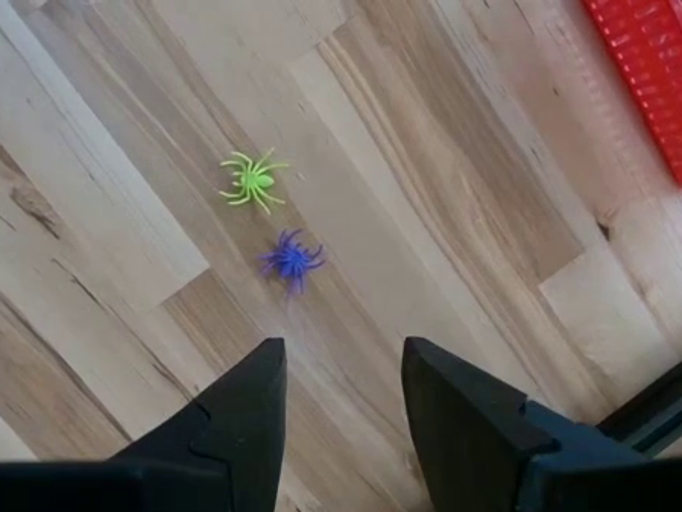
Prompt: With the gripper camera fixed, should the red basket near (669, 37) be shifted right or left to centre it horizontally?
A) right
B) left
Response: B

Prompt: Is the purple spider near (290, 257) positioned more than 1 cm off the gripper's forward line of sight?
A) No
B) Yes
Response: B

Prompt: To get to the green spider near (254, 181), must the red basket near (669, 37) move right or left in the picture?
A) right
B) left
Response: B

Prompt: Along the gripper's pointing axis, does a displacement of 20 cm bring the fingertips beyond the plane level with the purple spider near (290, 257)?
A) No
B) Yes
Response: B

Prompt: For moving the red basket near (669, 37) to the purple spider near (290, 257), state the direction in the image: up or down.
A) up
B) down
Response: B

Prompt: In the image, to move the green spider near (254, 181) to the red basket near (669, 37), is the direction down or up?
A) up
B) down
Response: A

